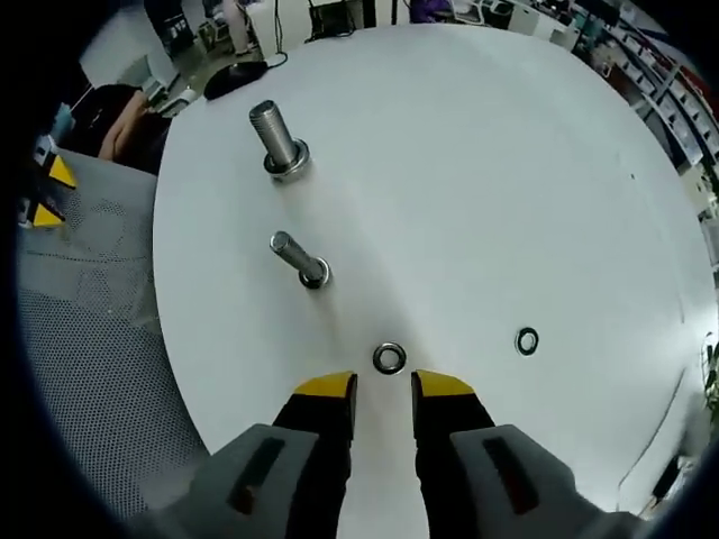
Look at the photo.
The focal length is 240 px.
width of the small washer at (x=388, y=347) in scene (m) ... 0.02
